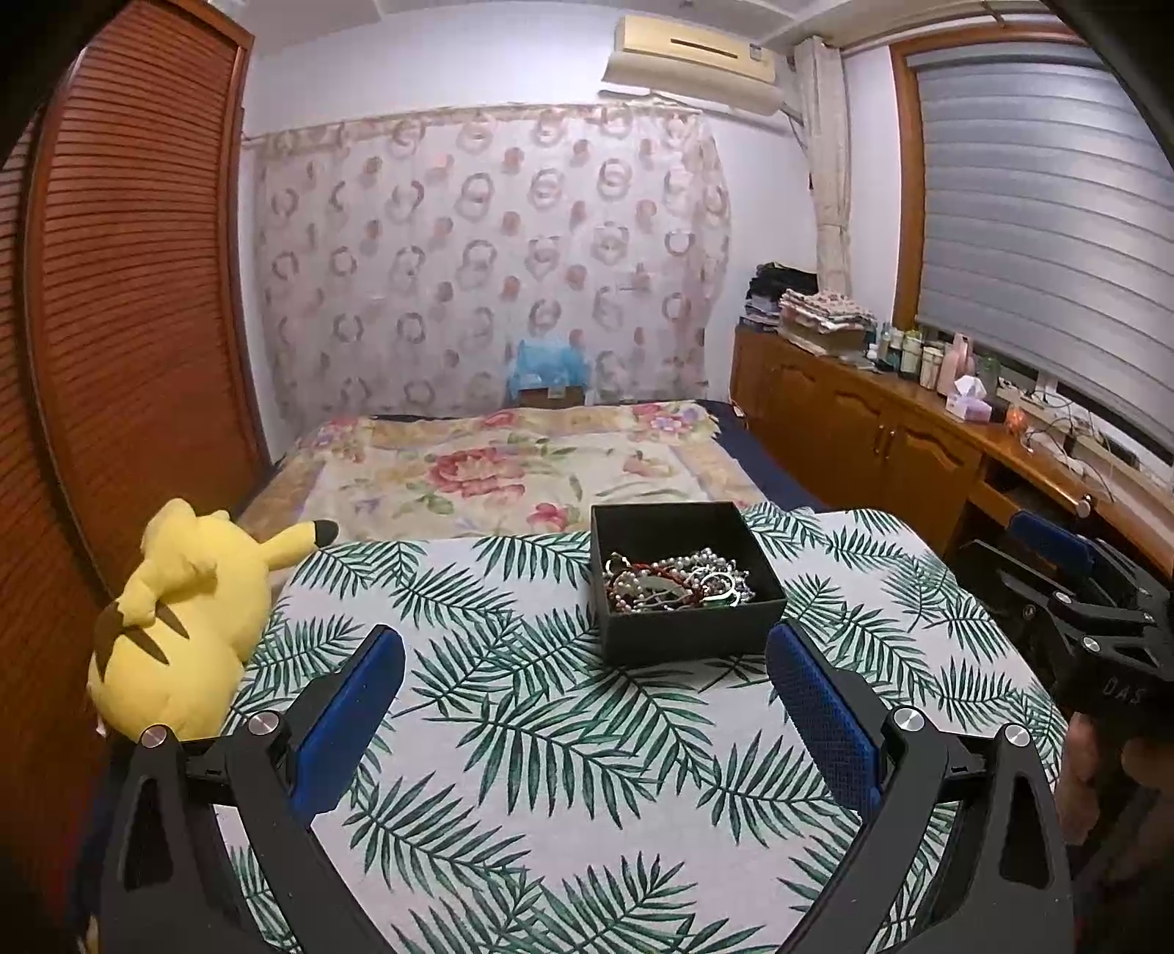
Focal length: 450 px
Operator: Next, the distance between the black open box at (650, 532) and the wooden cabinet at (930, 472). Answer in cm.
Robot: I get 124.7 cm.
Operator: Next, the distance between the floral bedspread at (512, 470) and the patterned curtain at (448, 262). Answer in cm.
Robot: ~124.4 cm
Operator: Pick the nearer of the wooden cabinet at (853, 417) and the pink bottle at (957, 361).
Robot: The pink bottle is in front.
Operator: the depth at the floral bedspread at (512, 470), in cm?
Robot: The floral bedspread at (512, 470) sits about 119.3 cm away.
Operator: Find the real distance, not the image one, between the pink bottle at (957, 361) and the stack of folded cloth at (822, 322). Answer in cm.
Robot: The distance is about 58.3 cm.
